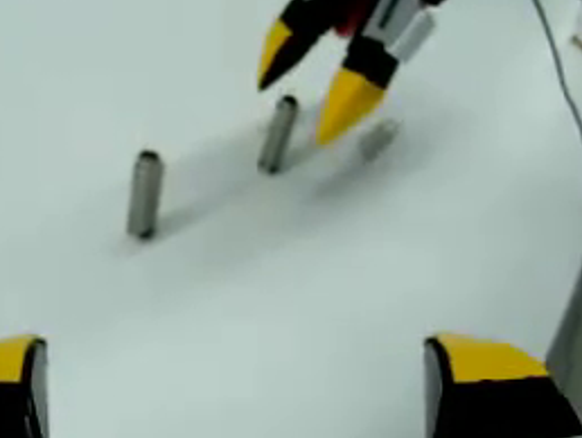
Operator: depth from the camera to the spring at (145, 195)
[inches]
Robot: Maybe 9 in.
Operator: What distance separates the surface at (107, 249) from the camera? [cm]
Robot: Depth: 25 cm.
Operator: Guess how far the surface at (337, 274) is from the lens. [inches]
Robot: The depth is 11 in.
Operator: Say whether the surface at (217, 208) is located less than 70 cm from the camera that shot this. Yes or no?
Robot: yes
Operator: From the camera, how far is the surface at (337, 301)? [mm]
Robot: 269 mm from the camera.
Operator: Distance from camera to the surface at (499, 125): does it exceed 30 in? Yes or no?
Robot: no
